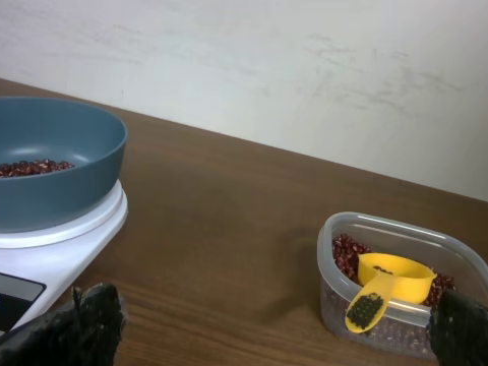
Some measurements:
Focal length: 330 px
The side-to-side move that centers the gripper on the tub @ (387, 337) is 3.5 inches to the right.
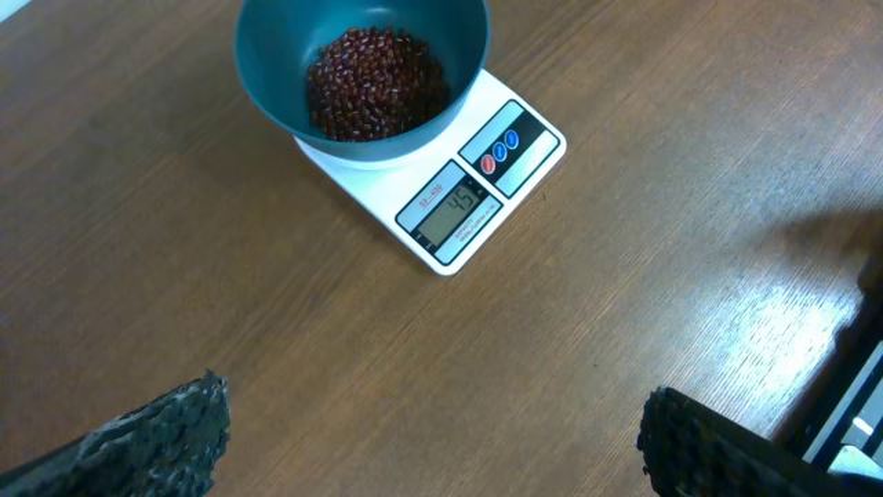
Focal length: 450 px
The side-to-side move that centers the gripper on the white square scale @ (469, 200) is 0.9 inches to the right.
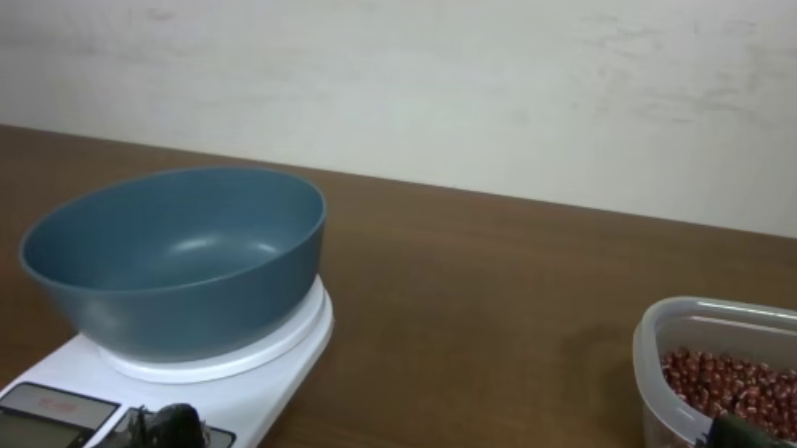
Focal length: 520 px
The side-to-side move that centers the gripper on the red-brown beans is 7.3 inches to the right.
